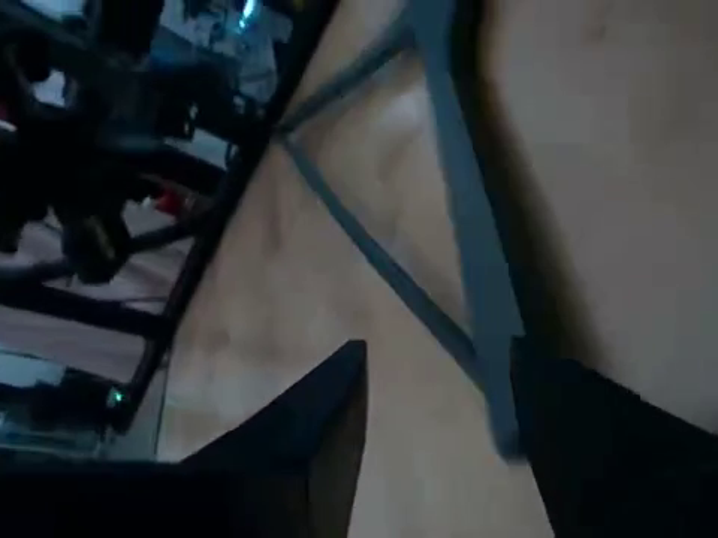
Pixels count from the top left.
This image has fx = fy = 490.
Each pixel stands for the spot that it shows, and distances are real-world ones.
Q1. How much is the distance from the point at (540, 308) to the point at (543, 177)? A rough figure will do. Tell me briefly.
A1. They're about 5 cm apart.

Q2. In this picture, how far from the camera is the point at (343, 91)? A rough figure will do. Tell me briefly.
A2. The camera is 43 cm from the point at (343, 91).

Q3. Distance of the point at (543, 177) from the lens? A rough figure will do. Tell me briefly.
A3. It's 19 cm away.

